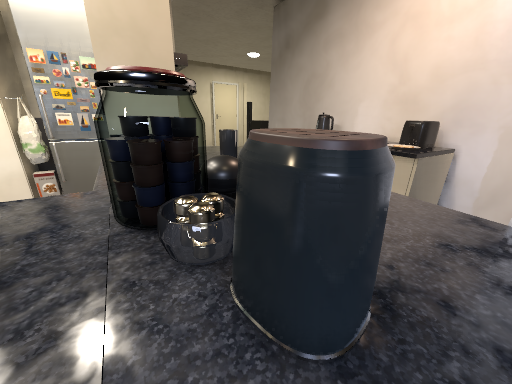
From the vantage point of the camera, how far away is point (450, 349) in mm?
202

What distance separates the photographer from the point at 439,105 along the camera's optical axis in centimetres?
167.9

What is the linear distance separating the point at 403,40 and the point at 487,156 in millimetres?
1131

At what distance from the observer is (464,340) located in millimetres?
210

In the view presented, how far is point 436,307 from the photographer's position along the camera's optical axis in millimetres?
246

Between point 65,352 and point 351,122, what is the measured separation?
2.61 metres

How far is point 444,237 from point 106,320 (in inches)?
20.69

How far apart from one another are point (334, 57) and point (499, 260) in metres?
2.64

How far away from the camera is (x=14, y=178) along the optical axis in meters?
1.80

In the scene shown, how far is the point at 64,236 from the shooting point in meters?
0.36

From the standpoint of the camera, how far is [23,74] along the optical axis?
6.873ft

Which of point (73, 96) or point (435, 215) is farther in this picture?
point (73, 96)

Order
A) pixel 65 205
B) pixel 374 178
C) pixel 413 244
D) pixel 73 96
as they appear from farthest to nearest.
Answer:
pixel 73 96, pixel 65 205, pixel 413 244, pixel 374 178

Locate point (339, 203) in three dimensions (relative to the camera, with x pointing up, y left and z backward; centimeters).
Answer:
(-0.8, -5.6, -14.6)

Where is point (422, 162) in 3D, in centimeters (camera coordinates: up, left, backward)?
(19.0, -107.5, -140.0)

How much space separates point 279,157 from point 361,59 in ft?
8.42

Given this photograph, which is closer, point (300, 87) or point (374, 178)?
point (374, 178)

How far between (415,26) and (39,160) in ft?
10.91

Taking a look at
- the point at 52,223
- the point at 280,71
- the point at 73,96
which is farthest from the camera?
the point at 280,71

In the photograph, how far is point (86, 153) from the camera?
6.551 ft

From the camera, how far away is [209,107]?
702.1cm

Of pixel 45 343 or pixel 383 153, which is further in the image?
pixel 45 343

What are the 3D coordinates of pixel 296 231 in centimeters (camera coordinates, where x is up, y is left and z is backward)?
(-2.9, -3.0, -16.1)
